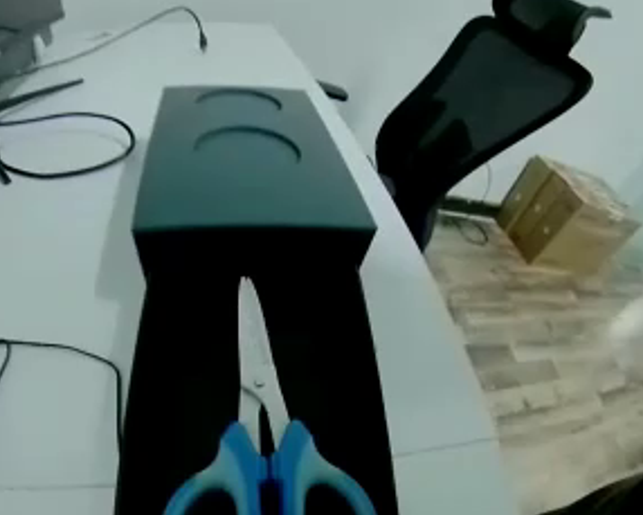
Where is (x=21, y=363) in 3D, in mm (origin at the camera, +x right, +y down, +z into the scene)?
(-201, 56, 169)

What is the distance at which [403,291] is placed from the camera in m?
0.296

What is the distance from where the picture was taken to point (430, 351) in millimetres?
256

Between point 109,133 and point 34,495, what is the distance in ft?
1.357

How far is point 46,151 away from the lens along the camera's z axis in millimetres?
351

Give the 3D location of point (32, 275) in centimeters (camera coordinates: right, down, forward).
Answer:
(-22.8, -0.2, 22.2)

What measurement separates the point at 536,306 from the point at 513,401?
618 mm

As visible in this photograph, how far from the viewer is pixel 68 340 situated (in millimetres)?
190

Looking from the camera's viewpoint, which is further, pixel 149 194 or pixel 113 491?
pixel 149 194

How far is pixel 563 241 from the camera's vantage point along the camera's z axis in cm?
172.1

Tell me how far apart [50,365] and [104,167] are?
0.242 meters

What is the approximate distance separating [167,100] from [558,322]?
190.2 centimetres

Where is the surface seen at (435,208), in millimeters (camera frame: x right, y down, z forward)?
(287, -133, 899)

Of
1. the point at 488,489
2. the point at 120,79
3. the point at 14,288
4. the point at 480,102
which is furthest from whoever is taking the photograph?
the point at 480,102

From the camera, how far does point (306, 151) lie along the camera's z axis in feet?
0.928

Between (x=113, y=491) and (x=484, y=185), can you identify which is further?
(x=484, y=185)

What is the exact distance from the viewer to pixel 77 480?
12.9 centimetres

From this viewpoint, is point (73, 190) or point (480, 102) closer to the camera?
point (73, 190)

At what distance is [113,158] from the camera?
35.4 centimetres

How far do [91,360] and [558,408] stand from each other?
1642 mm

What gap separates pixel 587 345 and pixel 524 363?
1.836ft

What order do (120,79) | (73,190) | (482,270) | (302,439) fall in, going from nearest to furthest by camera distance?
1. (302,439)
2. (73,190)
3. (120,79)
4. (482,270)

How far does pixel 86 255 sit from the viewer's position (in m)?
0.248
